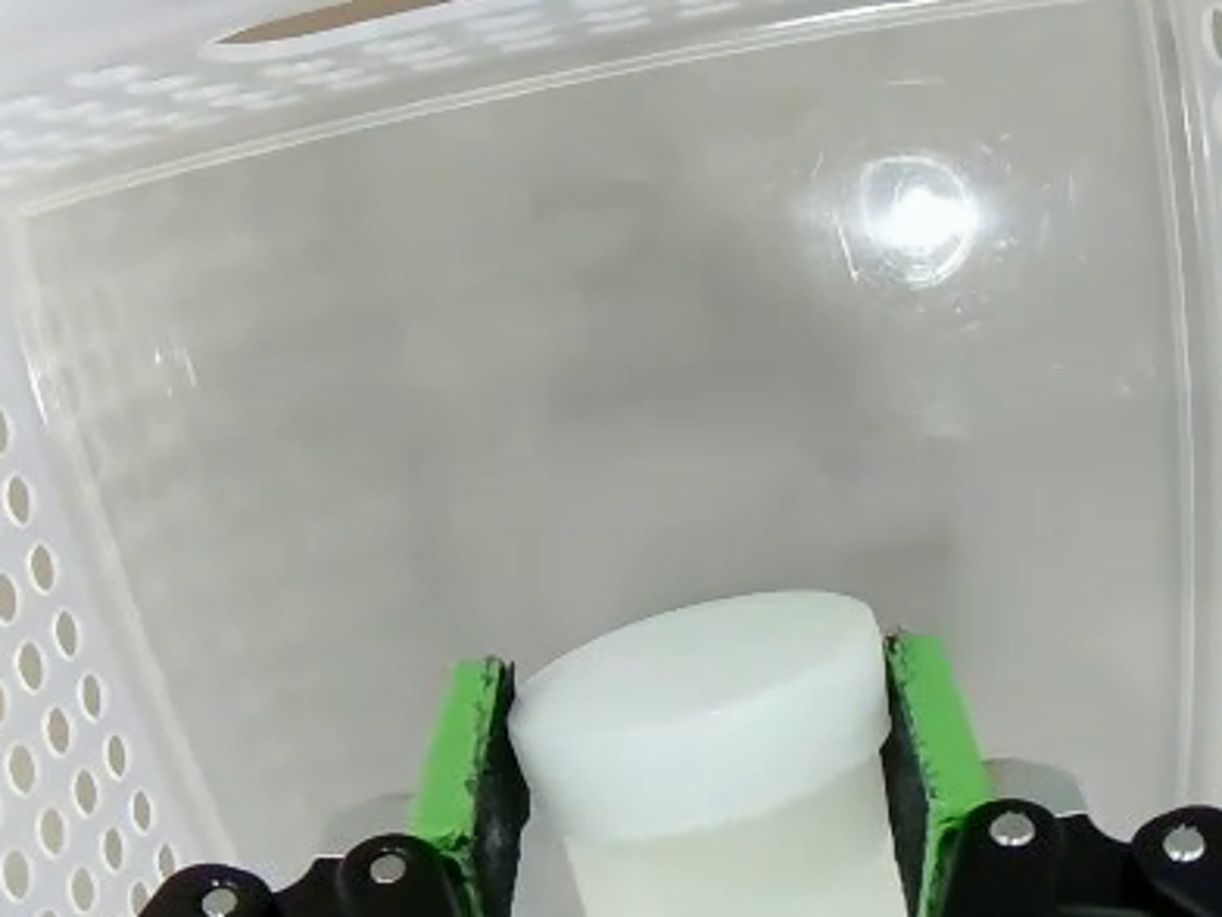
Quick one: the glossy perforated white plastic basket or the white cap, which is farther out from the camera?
glossy perforated white plastic basket
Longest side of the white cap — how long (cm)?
4.6
